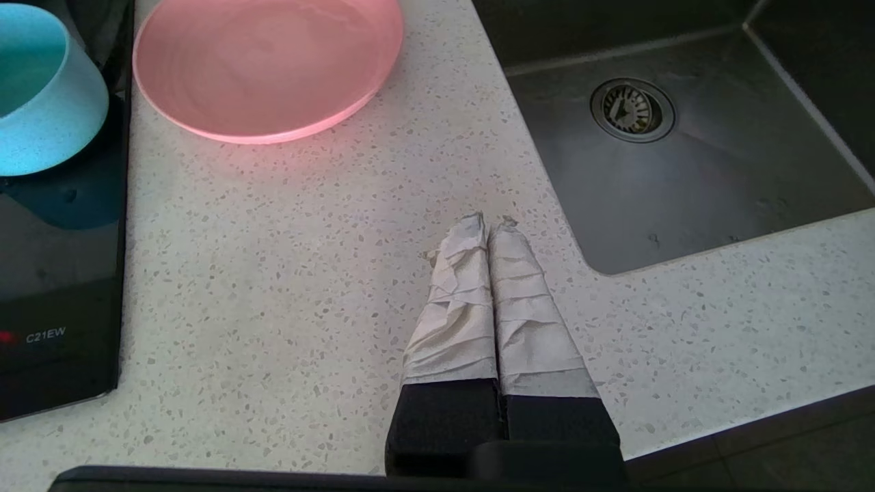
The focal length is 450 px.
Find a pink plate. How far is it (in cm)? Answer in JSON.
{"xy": [266, 65], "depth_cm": 36.2}
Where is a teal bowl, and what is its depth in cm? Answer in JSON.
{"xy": [41, 102], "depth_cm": 28.0}
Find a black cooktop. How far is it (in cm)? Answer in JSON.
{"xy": [62, 287], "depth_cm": 27.5}
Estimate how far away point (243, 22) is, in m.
0.379
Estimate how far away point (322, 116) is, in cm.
32.6
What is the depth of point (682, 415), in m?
0.246
